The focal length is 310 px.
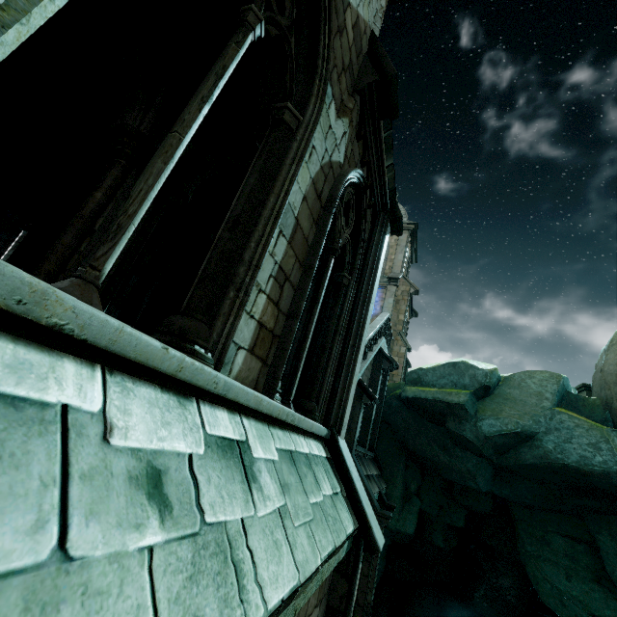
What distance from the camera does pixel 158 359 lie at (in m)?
1.74

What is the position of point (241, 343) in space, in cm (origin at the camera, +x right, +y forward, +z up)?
(-63, 289, -33)

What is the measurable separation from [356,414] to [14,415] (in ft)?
33.6

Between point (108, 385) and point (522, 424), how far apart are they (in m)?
14.3

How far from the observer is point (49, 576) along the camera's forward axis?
3.03 feet

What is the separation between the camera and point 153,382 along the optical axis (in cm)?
182

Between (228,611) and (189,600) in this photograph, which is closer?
(189,600)

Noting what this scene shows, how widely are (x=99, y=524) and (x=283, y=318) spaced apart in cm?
267

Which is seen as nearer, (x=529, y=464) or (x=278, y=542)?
(x=278, y=542)

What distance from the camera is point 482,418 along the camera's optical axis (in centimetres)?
1267

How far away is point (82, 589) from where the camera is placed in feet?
3.23

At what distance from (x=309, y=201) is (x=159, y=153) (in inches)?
87.7

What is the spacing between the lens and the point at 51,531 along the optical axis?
0.98 m

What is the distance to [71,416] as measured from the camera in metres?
1.25

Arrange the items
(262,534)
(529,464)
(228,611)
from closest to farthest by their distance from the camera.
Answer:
1. (228,611)
2. (262,534)
3. (529,464)

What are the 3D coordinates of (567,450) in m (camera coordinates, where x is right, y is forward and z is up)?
(9.02, 10.75, -4.96)

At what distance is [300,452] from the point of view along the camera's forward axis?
3809mm

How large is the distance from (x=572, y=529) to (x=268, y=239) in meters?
17.8

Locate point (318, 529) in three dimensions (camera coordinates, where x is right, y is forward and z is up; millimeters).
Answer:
(102, 3105, -2227)

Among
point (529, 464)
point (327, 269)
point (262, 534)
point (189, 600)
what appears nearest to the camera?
point (189, 600)

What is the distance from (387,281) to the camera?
24.0 meters

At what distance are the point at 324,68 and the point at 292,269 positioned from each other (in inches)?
92.0

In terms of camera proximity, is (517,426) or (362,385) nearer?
(362,385)
